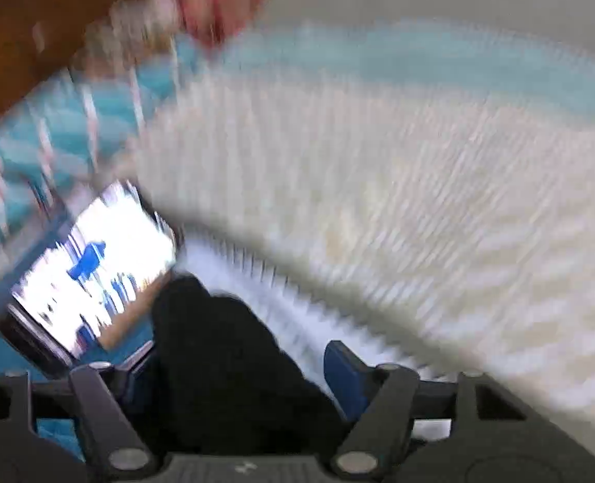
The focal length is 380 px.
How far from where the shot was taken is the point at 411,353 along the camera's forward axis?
233 millimetres

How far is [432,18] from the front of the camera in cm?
48.9

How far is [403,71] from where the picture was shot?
19.00 inches

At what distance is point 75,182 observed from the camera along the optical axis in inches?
19.39

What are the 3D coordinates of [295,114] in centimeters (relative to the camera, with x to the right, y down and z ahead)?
(0.0, -17.2, 50.6)

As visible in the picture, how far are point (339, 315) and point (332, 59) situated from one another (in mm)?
441

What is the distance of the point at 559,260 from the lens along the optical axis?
0.24m

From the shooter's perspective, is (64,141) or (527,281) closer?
(527,281)

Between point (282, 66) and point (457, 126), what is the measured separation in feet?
1.10

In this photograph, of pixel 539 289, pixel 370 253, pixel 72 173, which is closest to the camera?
pixel 539 289

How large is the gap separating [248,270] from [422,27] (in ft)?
1.46

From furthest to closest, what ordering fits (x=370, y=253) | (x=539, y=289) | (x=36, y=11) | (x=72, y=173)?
(x=36, y=11)
(x=72, y=173)
(x=370, y=253)
(x=539, y=289)

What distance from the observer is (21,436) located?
0.156 feet

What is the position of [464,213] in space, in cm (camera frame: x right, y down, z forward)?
(13.9, -2.4, 30.0)

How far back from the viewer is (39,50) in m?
0.65

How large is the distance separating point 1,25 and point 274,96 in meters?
0.66

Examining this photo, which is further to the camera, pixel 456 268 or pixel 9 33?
pixel 9 33

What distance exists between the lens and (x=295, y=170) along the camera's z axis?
0.41 m

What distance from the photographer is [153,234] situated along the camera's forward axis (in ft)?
1.02

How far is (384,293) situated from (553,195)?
0.592 feet

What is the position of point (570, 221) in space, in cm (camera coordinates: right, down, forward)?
(22.5, -1.9, 26.0)

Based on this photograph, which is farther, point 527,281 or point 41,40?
point 41,40

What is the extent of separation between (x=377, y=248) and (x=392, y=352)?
0.297 feet
